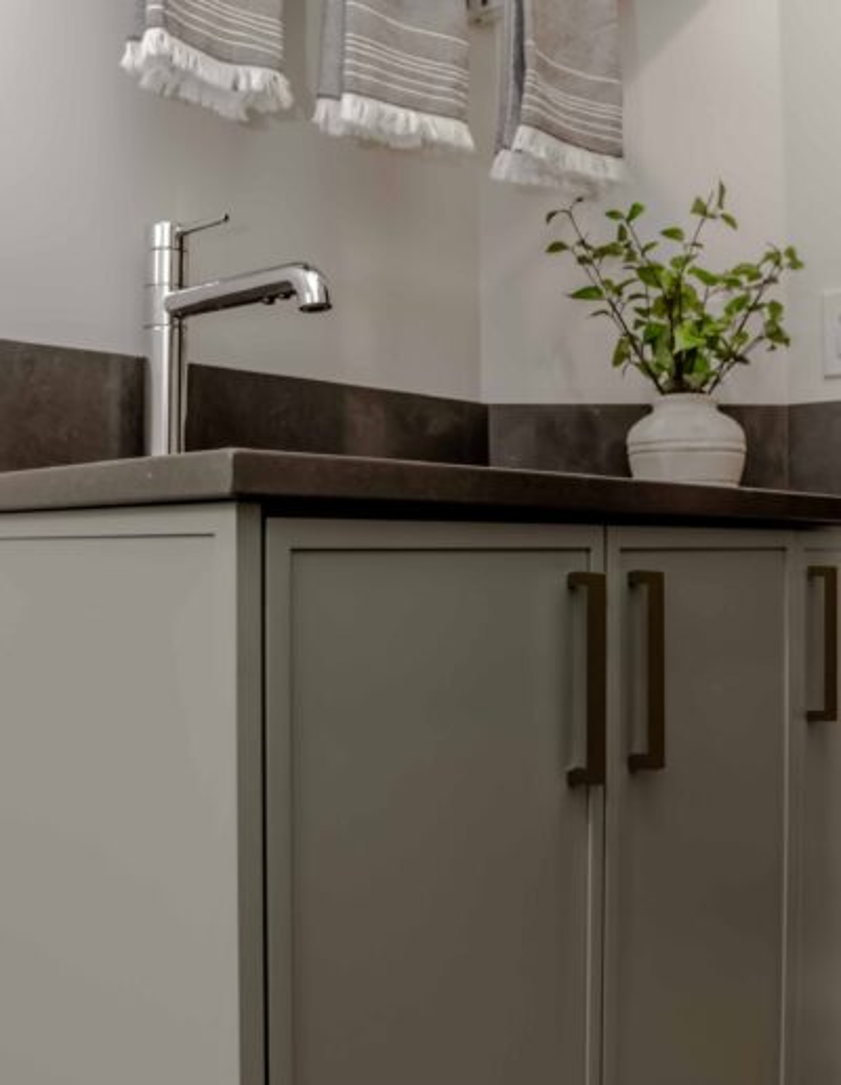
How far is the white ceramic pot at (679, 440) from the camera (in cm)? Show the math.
Edge pixels: (626, 440), (746, 440)
Actual size ~ 16.1 cm
Size in the image = 746 - 626 = 120 px
Focal length ~ 1260 px
Distance from the camera = focal length * actual size / size in the image = 1260 * 16.1 / 120 = 169.1 cm
